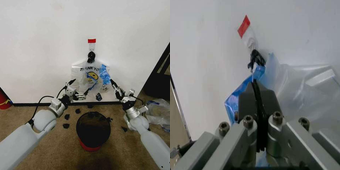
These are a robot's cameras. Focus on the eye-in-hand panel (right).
What's the front-to-back distance from the garbage bag located at (298, 90) to the black knot located at (254, 58), relative to the camera? A rough figure will do.
63 mm
What's the front-to-back distance from the point at (207, 143) to the white wall located at (301, 30), relative to the camera? A rough figure will do.
203 mm
What's the front-to-back distance from the red tape strip located at (243, 26) to the point at (178, 21), relative to the camera? A rough figure will do.
267 mm
What's the front-to-back distance from the point at (305, 50) to the point at (239, 79), relative to the camera? A rough figure will do.
141 mm
From where this photo was taken, how far away is the point at (297, 65)? A rough figure will do.
288 mm
